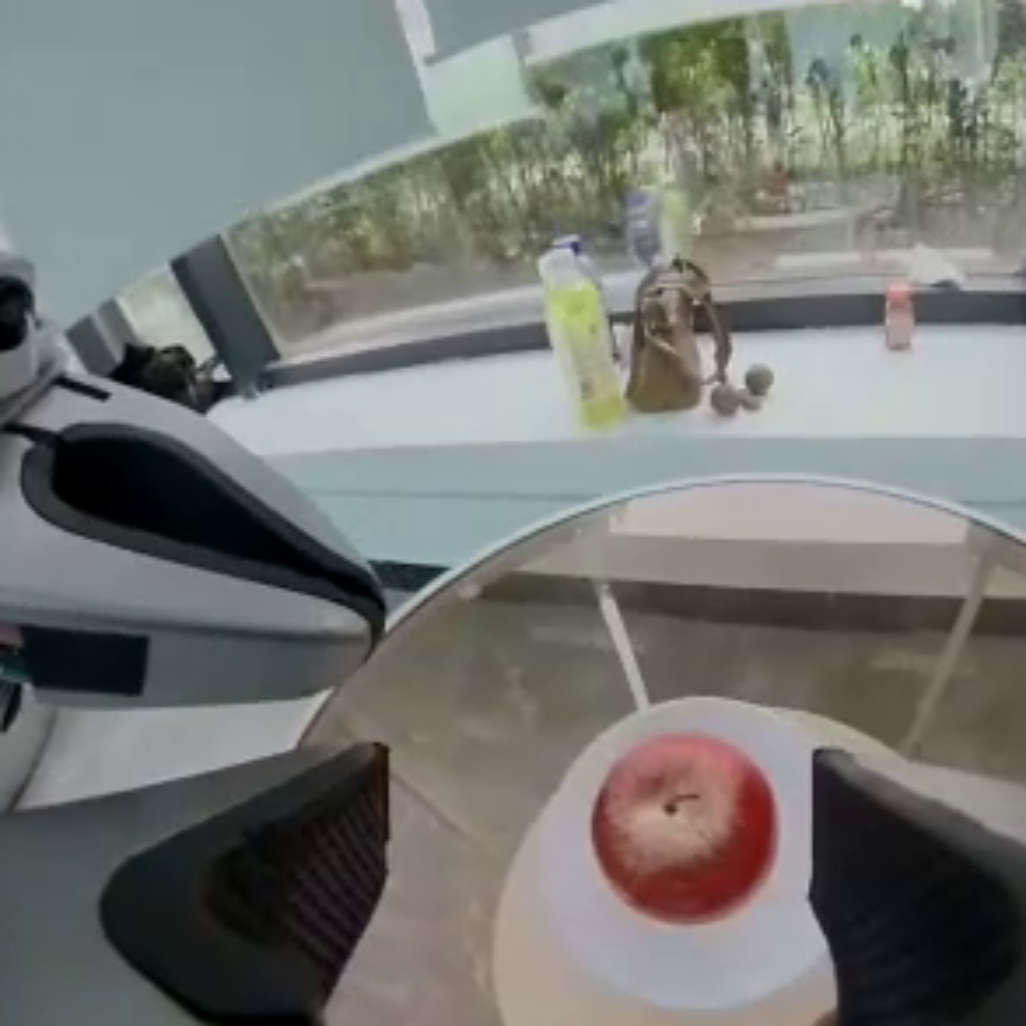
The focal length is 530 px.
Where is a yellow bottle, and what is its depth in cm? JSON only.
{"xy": [583, 344], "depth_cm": 66.8}
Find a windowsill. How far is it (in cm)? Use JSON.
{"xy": [1003, 414], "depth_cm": 55.4}
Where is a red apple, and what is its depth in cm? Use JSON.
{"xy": [688, 828], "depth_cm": 19.8}
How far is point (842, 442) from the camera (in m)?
0.60
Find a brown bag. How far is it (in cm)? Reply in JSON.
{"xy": [681, 344], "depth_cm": 64.5}
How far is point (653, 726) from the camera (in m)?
0.29
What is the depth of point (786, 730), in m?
0.28
